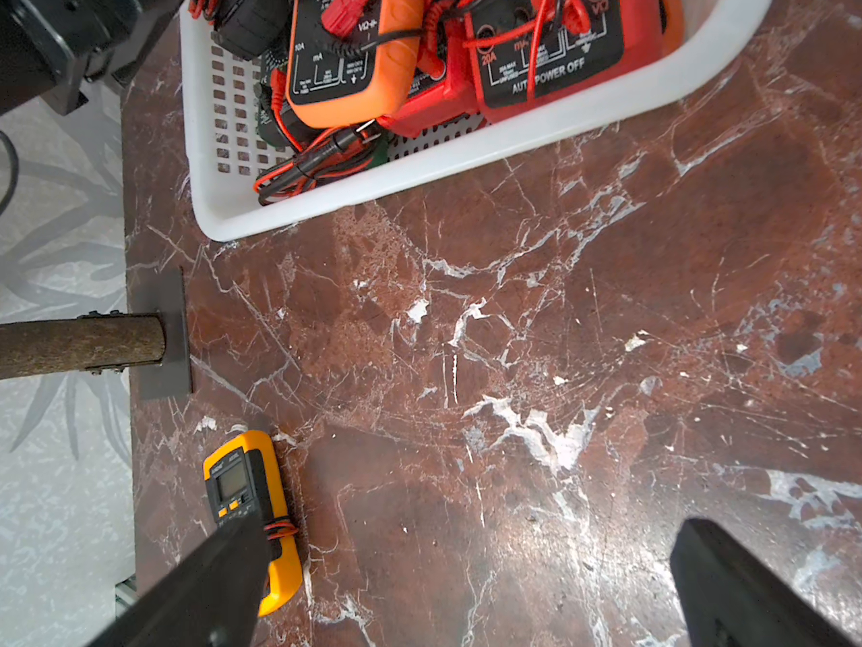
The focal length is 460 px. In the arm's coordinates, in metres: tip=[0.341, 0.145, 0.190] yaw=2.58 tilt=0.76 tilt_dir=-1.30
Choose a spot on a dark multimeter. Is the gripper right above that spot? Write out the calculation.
Dark multimeter: pixel (240, 469)
Where the gripper would land: (663, 384)
Offset right in the picture ≈ -0.361 m
Offset up in the picture ≈ -0.113 m
Picture right, in the arm's axes = (cos(yaw), sin(yaw)) = (cos(2.58), sin(2.58)) = (-0.846, 0.533)
Picture up, in the arm's axes = (-sin(yaw), cos(yaw)) = (-0.533, -0.846)
Move = offset right · picture right + offset up · picture up = -0.361 · (-0.846, 0.533) + (-0.113) · (-0.533, -0.846) = (0.366, -0.097) m
New position = tip + move = (0.341, 0.145) + (0.366, -0.097) = (0.707, 0.048) m
Distance to move = √(0.366² + (-0.097)²) = 0.379 m
Lined up (within 0.02 m)? 0.379 ≥ 0.02, so no
